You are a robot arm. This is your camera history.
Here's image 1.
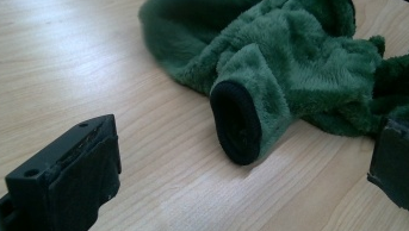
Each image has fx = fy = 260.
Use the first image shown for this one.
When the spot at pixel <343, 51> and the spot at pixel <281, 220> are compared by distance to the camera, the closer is the spot at pixel <281, 220>.
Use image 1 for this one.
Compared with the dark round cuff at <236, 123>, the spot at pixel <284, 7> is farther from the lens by 0.033 meters.
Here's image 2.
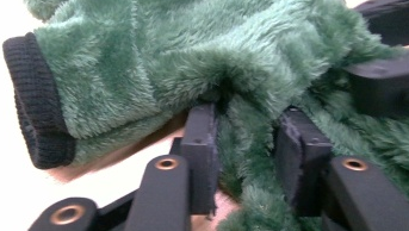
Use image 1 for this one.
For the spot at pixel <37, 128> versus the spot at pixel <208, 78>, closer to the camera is the spot at pixel <37, 128>.
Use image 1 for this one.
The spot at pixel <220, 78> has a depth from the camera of 0.169 meters.
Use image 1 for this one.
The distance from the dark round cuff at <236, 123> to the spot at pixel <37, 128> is 0.126 meters.
